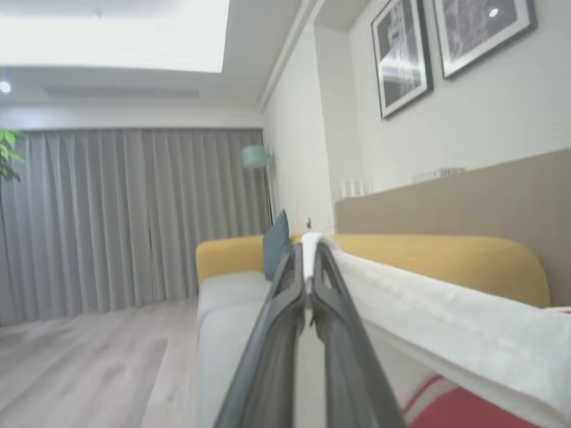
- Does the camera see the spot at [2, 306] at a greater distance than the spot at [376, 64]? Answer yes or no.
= yes
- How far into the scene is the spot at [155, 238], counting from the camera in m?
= 3.55
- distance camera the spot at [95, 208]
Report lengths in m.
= 3.40
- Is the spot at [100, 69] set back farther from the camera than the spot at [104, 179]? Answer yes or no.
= no
